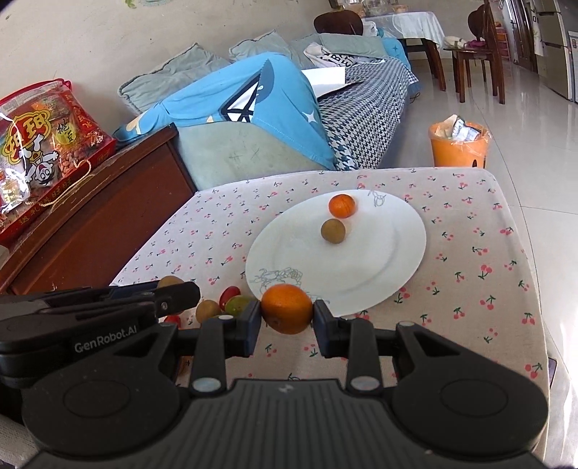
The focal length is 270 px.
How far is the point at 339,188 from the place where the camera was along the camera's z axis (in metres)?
0.397

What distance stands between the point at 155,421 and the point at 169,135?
0.574 meters

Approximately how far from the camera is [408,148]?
3.729ft

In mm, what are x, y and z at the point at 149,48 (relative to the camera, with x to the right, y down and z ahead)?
(-526, -757, 741)

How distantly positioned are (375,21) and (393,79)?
118.8 cm

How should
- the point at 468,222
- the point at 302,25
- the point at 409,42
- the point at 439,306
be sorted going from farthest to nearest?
the point at 409,42 > the point at 302,25 > the point at 468,222 > the point at 439,306

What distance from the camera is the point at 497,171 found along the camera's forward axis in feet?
2.565

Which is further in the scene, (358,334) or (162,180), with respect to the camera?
(162,180)

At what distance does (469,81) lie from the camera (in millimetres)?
1710

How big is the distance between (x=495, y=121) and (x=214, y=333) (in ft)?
5.899

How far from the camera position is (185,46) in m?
0.866

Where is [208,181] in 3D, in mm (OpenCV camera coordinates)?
(-170, -137, 569)

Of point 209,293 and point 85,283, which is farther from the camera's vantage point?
point 85,283

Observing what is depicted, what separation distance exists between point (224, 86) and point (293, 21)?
5.564 feet

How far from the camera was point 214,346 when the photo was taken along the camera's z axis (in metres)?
0.074

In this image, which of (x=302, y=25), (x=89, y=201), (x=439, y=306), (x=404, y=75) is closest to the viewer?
(x=439, y=306)

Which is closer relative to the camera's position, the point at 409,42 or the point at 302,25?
the point at 302,25

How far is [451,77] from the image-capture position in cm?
195.1

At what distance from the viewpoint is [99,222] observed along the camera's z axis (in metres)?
0.399

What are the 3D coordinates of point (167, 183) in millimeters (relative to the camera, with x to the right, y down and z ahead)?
(-251, -127, 527)

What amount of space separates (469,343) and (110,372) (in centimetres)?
22.2

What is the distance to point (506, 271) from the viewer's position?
0.621 ft

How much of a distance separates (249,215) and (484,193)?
349 millimetres
